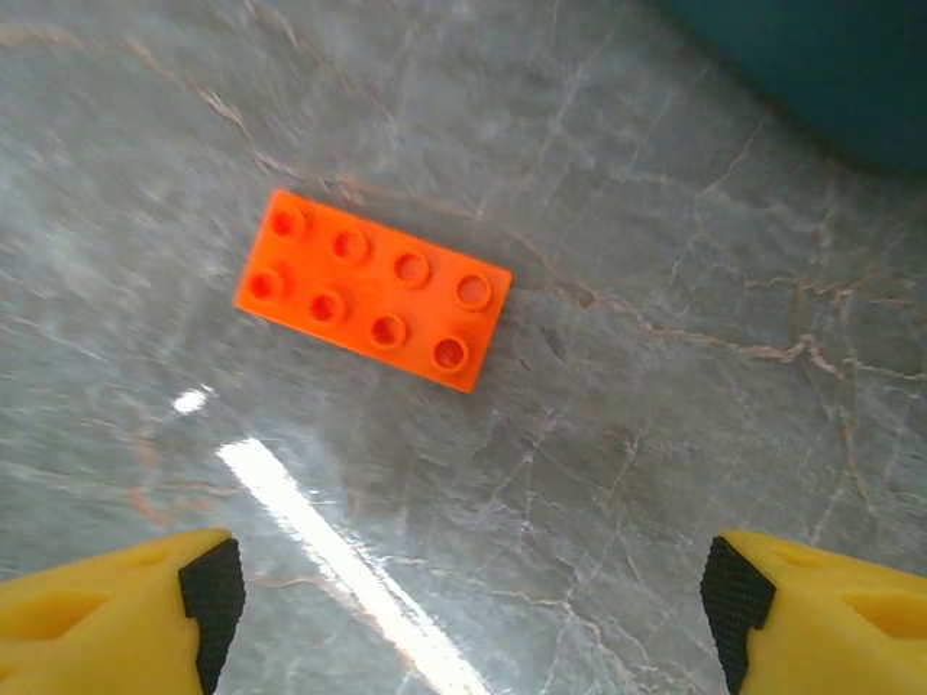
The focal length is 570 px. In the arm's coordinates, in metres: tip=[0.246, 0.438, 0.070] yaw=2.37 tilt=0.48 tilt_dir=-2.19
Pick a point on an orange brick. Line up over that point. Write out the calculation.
Orange brick: at (336, 275)
Spot straight below the gripper: (487, 482)
Gap right in the image ~ -0.037 m
Gap up in the image ~ 0.052 m
Image right, in the arm's axes = (cos(yaw), sin(yaw)) = (cos(2.37), sin(2.37)) = (-0.717, 0.697)
Image up, in the arm's axes = (-sin(yaw), cos(yaw)) = (-0.697, -0.717)
Move = gap right * image right + gap up * image up = -0.037 * (-0.717, 0.697) + 0.052 * (-0.697, -0.717) = (-0.010, -0.063) m
New position = tip + move = (0.246, 0.438) + (-0.010, -0.063) = (0.236, 0.375) m
Distance to move = sqrt((-0.010)**2 + (-0.063)**2) = 0.064 m
Lined up before the move (within 0.02 m)? 0.064 >= 0.02, so no
